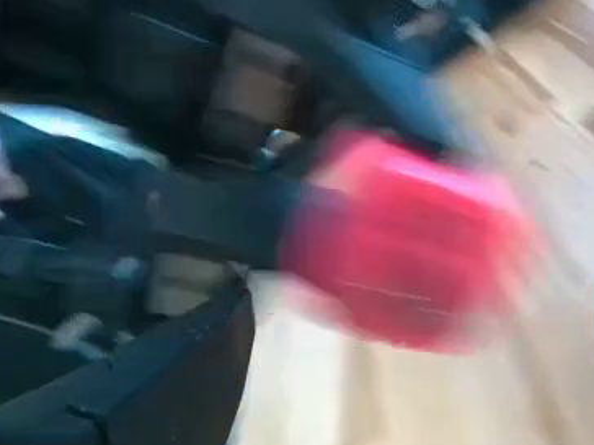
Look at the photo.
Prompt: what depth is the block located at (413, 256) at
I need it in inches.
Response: 3.5

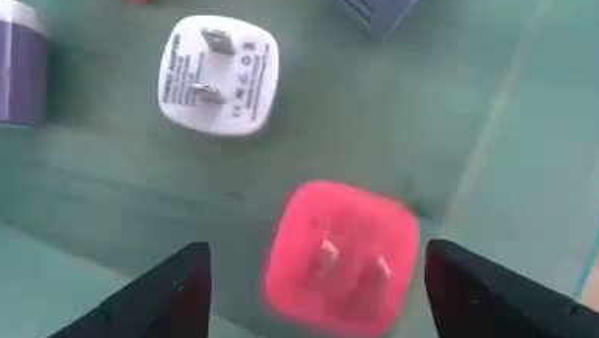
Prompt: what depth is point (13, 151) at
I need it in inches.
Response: 6.2

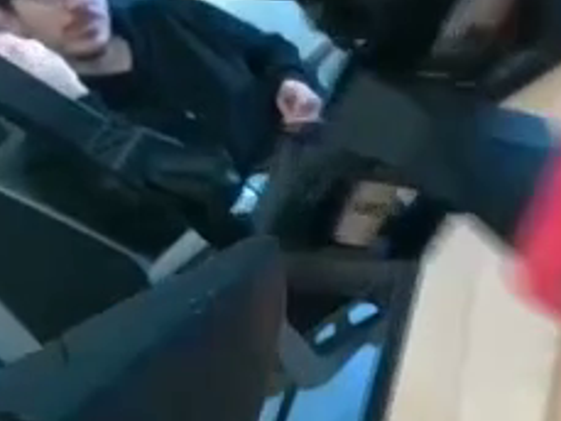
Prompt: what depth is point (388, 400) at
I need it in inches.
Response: 17.4

